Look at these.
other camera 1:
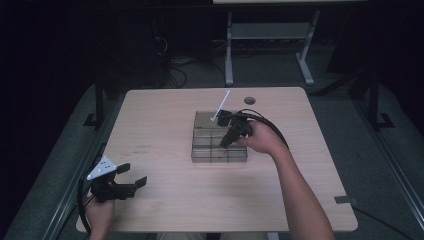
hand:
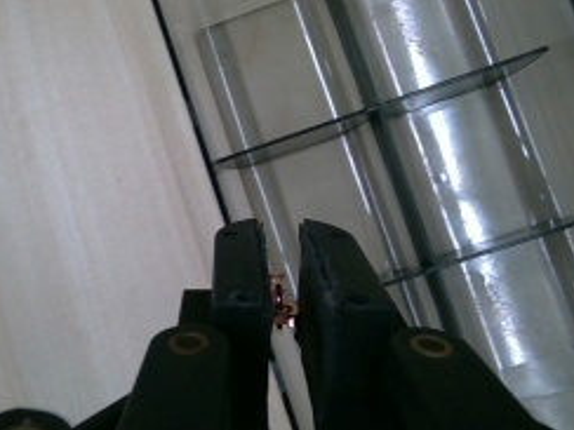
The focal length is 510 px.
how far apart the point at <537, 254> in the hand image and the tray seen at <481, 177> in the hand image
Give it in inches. 1.4 inches or so.
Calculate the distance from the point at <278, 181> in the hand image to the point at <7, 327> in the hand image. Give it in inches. Best guess: 5.1 inches.
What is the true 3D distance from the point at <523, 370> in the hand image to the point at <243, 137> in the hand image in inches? Roughly 5.5 inches.
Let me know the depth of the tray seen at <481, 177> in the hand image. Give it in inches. It's roughly 8.1 inches from the lens.
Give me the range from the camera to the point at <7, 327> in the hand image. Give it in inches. 7.9 inches, roughly.
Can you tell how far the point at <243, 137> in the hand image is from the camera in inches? Approximately 8.1 inches.
